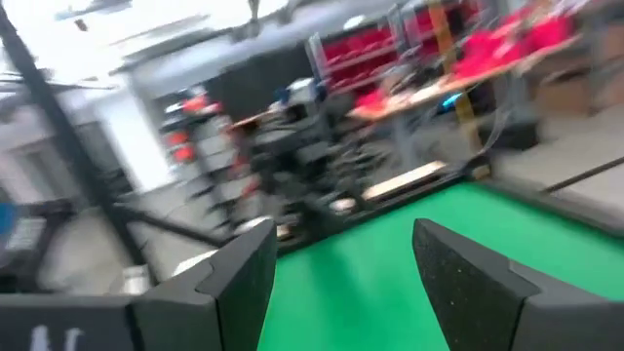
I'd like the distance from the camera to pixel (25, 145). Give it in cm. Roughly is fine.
368 cm
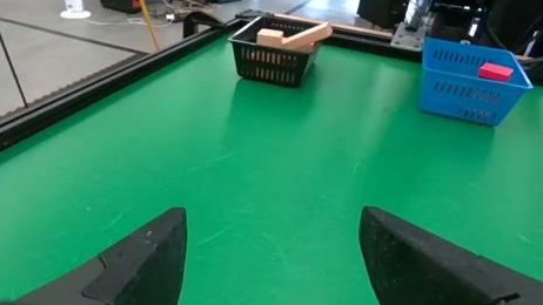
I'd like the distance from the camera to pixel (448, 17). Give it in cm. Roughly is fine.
64 cm
